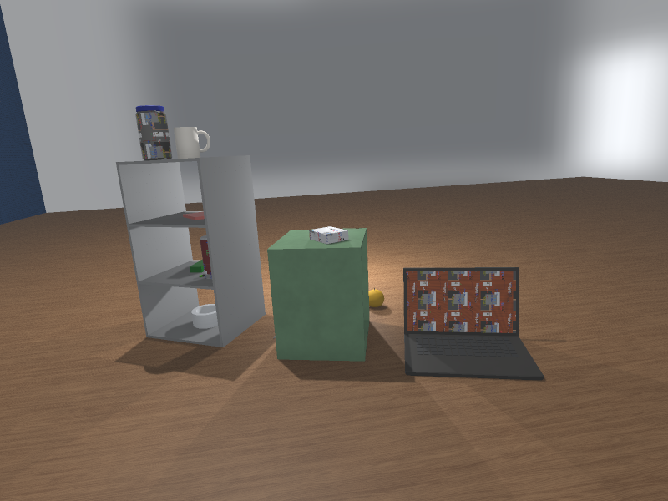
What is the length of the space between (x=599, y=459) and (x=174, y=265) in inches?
51.24

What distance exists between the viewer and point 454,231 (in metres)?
2.72

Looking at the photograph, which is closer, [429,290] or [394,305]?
[429,290]

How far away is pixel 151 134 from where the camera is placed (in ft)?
3.82

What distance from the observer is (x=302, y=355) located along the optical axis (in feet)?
3.70

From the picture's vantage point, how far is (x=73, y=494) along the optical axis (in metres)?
0.71

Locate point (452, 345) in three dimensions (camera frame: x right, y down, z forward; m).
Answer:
(0.337, 0.269, 1.143)

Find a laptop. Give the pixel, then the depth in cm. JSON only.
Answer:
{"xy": [464, 324], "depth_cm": 120.0}

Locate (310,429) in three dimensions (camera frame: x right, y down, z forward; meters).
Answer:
(-0.050, 0.375, 0.844)

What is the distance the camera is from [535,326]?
1.26m

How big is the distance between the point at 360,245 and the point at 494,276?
0.43m

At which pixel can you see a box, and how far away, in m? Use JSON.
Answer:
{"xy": [328, 235], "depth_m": 1.088}

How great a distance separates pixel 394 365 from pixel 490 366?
0.24 m

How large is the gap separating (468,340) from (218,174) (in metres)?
0.88

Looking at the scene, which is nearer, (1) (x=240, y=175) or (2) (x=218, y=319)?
(2) (x=218, y=319)

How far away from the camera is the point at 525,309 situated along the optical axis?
139.4cm

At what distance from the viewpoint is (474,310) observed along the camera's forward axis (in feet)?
3.91

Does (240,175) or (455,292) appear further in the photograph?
(240,175)

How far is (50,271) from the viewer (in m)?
2.23

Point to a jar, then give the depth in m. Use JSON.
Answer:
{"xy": [153, 133], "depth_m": 1.164}
